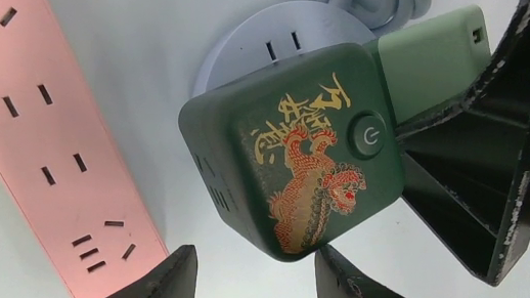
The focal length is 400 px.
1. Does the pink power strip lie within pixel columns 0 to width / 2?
yes
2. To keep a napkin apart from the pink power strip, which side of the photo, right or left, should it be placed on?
right
